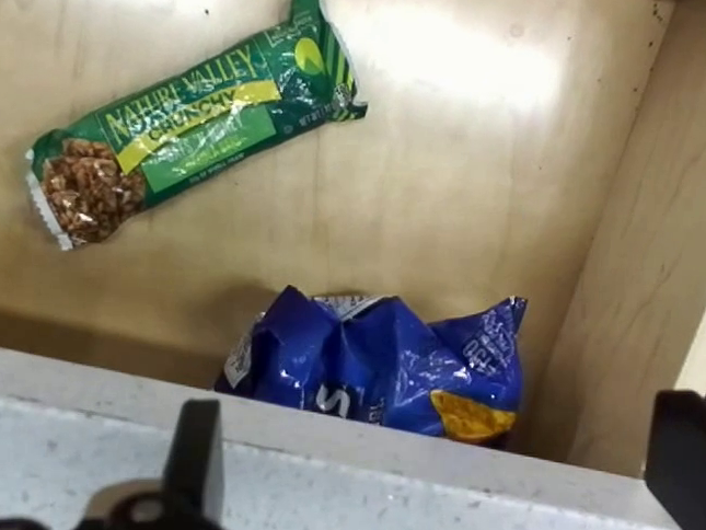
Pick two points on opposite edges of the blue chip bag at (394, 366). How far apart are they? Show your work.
Physical span ~ 11.9 cm
Opposite edges: (227, 358), (522, 373)
Span in the image = sqrt((522 - 227)**2 + (373 - 358)**2) = 295 px
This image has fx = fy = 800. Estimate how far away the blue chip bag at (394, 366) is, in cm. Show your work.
Depth = focal length * physical span / span in the image = 800 * 11.9 / 295 = 32.3 cm
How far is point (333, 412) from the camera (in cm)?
30.4
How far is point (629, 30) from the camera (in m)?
0.34
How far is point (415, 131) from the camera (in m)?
0.34
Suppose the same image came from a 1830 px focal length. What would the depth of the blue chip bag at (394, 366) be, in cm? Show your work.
Depth = focal length * physical span / span in the image = 1830 * 11.9 / 295 = 73.8 cm
